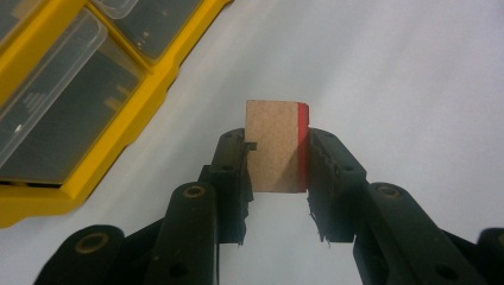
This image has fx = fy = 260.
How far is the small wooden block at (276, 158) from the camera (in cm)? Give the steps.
Actual span ≈ 3.1 cm
Edge pixels: (276, 101), (276, 191)
Span in the image = 191 - 101 = 90 px
Distance = focal length · actual span / span in the image = 260 · 3.1 / 90 = 9.0 cm
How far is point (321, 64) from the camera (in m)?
0.239
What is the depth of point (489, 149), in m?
0.210
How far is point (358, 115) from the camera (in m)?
0.225
